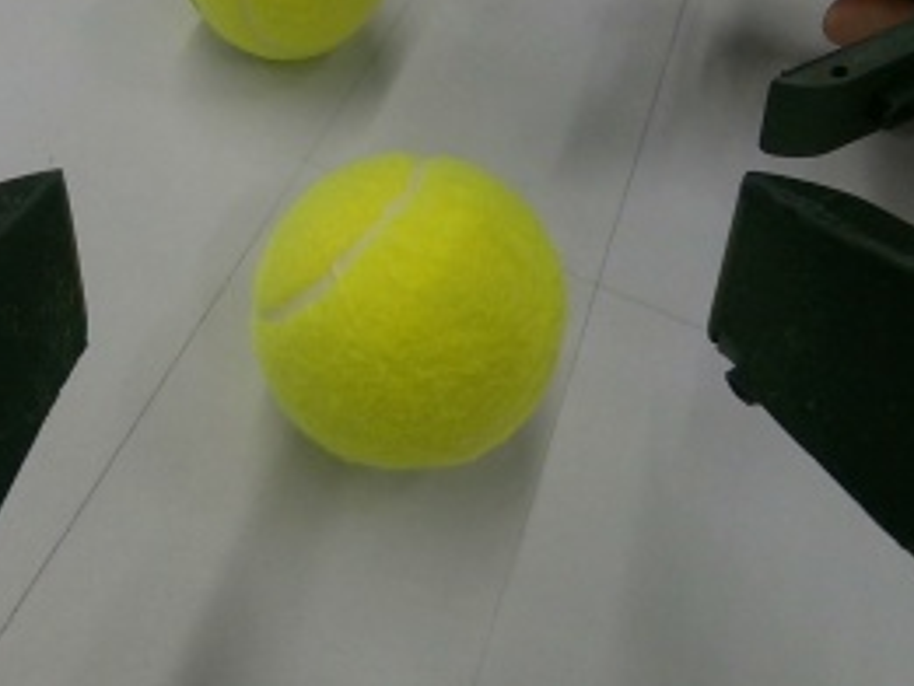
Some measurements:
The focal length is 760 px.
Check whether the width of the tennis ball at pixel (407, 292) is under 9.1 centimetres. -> Yep.
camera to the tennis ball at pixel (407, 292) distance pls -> I'd say 135 millimetres.
